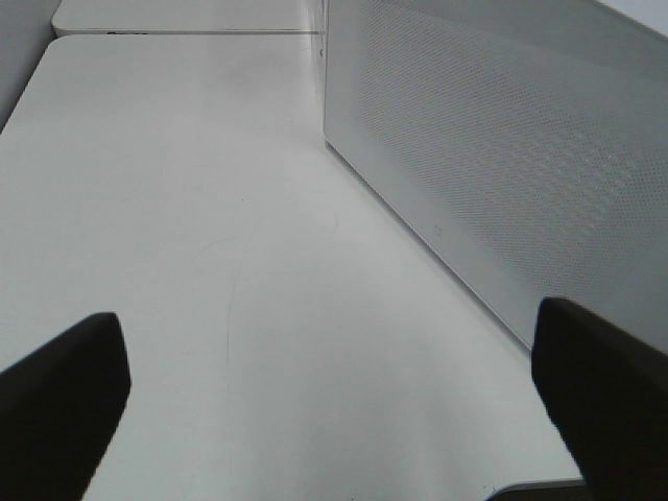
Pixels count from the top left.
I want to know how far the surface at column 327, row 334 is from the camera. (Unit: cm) Estimated at 40.5 centimetres.
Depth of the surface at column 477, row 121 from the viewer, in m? Somewhere near 0.339 metres.
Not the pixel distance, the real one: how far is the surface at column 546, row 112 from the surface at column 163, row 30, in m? ~0.565 metres
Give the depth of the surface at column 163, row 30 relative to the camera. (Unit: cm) 69.2 centimetres or so.
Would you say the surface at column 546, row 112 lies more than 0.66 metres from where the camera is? No
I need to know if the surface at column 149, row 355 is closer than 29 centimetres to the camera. No
